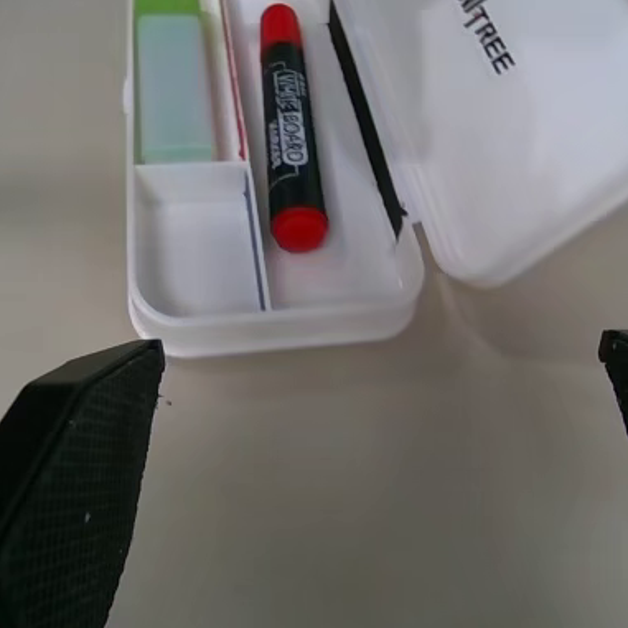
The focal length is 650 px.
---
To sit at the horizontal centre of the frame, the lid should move left.
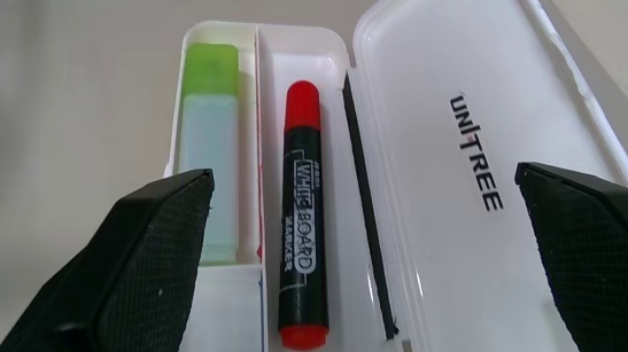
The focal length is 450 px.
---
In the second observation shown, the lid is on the left.
